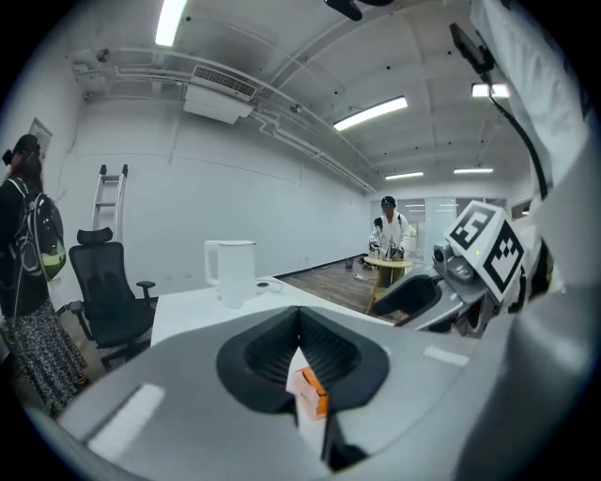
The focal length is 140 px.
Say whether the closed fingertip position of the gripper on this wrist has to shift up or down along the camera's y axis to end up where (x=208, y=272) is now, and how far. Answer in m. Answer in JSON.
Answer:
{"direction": "down", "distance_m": 0.071}

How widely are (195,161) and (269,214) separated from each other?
4.865 feet

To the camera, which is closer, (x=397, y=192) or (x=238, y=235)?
(x=238, y=235)

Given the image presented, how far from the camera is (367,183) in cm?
457.1

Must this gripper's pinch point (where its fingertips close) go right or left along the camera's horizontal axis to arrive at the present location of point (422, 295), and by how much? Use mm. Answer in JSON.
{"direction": "right", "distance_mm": 160}

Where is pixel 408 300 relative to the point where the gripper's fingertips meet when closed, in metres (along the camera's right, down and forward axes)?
(0.147, 0.032, 0.052)

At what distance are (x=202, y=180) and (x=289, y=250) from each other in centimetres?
200.6

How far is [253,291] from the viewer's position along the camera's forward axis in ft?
1.69

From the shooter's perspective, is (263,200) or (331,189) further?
(331,189)

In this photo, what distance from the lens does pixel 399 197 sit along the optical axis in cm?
426.2

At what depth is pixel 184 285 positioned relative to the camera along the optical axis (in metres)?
1.70

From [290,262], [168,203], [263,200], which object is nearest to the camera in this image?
[168,203]

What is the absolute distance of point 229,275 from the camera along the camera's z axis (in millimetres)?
462

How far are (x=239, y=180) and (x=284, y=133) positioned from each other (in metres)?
1.07

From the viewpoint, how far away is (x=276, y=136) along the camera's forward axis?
2.07m

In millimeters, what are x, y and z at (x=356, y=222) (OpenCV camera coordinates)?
(2057, -626, 4767)

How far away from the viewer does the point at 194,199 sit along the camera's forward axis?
1725 mm

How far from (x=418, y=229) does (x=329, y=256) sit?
3.22m

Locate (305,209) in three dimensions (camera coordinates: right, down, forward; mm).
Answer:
(174, -695, 3139)

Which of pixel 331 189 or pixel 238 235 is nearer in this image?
pixel 238 235

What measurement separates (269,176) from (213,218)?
125.4 cm

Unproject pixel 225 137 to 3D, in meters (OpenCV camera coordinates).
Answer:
(-1.172, -1.670, 1.875)

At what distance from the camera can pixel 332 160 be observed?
9.402 ft

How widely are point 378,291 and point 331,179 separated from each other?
3141 millimetres

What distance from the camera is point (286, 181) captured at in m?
2.75

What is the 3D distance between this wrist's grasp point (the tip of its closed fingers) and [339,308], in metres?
0.45

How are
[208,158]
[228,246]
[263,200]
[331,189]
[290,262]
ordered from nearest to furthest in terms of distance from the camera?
[228,246], [208,158], [263,200], [290,262], [331,189]
